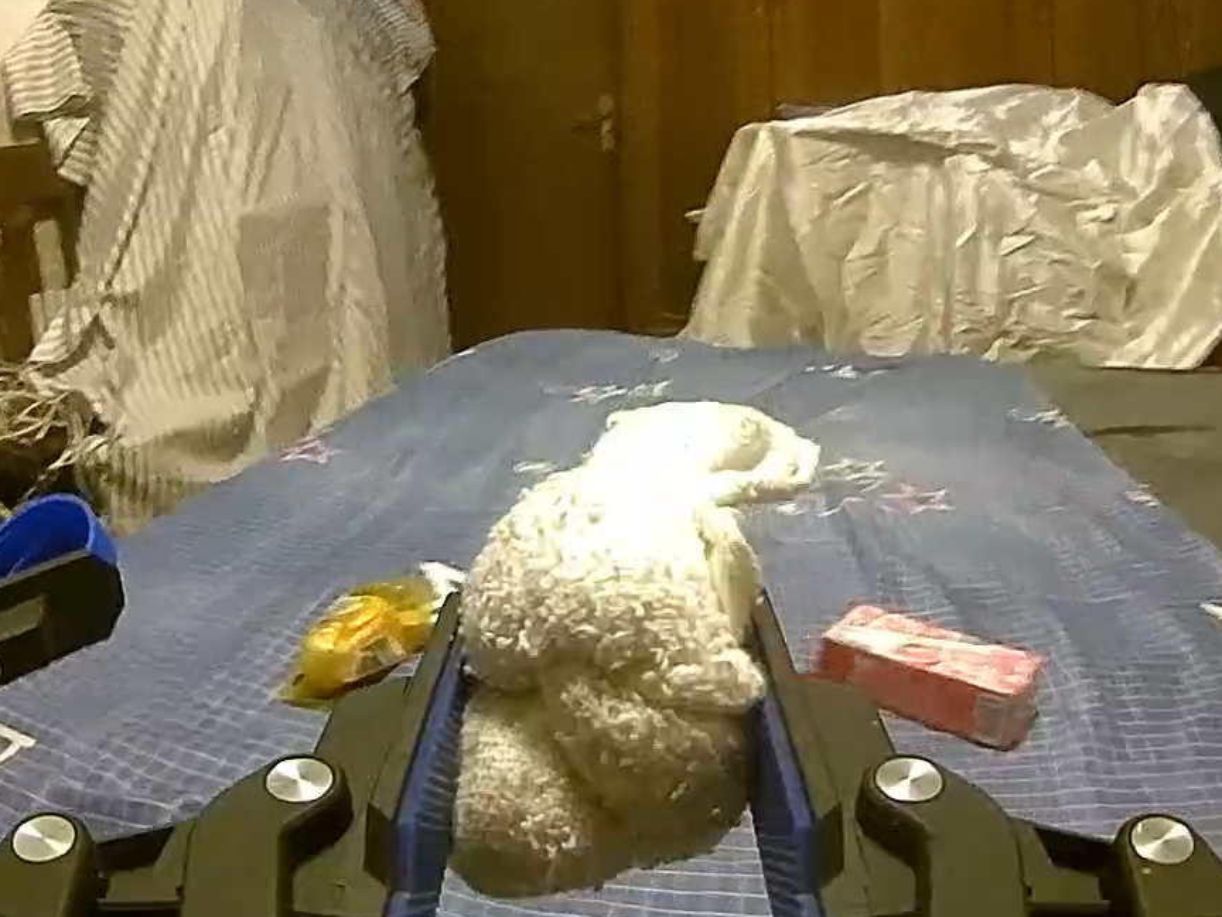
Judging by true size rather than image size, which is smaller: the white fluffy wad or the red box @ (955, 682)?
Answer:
The white fluffy wad
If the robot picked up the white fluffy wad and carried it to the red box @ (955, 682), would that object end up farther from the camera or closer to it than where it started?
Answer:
Farther
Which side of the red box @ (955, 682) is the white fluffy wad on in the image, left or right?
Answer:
Left
